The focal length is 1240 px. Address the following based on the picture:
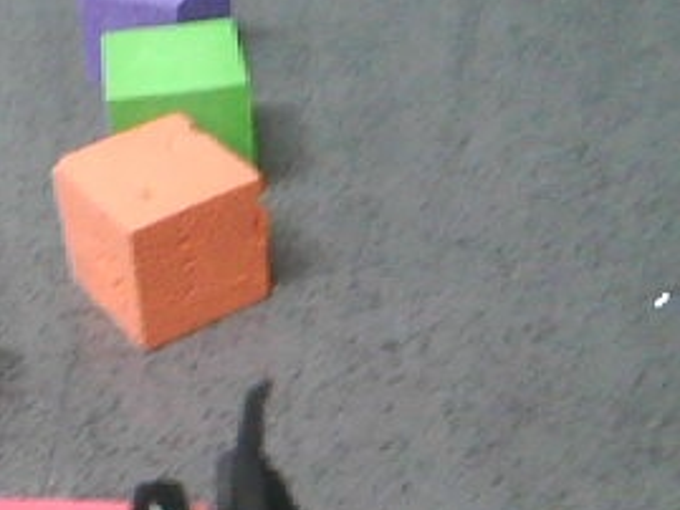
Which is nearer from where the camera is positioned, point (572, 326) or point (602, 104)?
point (572, 326)

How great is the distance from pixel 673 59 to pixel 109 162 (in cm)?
31.3

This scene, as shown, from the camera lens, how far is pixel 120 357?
0.480 m

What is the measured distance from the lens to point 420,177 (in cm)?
57.3

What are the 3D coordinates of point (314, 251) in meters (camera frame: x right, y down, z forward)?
(-0.011, -0.002, 0.531)

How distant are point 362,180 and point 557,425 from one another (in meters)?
0.166

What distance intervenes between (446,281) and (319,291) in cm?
5.1

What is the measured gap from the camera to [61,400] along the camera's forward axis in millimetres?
463

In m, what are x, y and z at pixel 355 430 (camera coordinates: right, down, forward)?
(0.005, 0.063, 0.449)

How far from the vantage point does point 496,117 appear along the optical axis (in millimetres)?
613

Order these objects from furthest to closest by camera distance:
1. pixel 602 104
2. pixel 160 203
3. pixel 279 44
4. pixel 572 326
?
pixel 279 44 > pixel 602 104 > pixel 572 326 > pixel 160 203

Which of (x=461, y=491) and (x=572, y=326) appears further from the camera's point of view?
(x=572, y=326)

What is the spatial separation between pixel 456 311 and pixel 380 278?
0.036 meters

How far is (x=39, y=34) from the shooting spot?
0.694 m

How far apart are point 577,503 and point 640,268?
0.424 ft

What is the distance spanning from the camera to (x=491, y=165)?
580mm

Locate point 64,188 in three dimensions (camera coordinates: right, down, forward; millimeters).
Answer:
(-108, -26, 481)

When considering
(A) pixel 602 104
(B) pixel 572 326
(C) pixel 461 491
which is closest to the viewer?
(C) pixel 461 491

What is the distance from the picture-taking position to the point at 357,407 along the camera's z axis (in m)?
0.458

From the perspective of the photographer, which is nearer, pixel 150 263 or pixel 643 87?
pixel 150 263

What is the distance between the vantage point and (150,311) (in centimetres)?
47.2

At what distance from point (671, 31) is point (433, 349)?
11.04 inches

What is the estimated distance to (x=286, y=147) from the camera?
594mm
